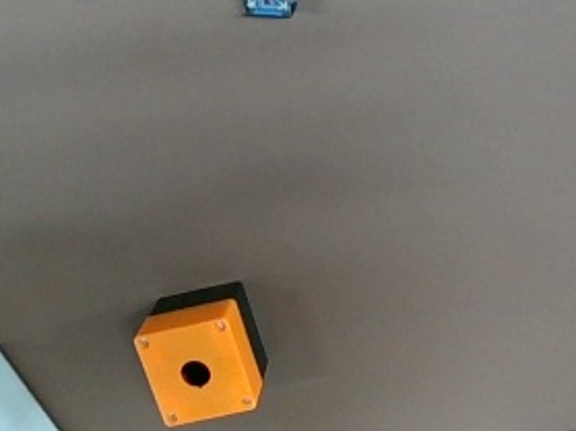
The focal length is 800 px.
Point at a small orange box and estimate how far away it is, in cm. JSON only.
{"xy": [201, 345], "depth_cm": 57.8}
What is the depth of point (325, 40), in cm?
57.6
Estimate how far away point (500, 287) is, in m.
0.63
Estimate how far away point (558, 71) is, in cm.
58.1
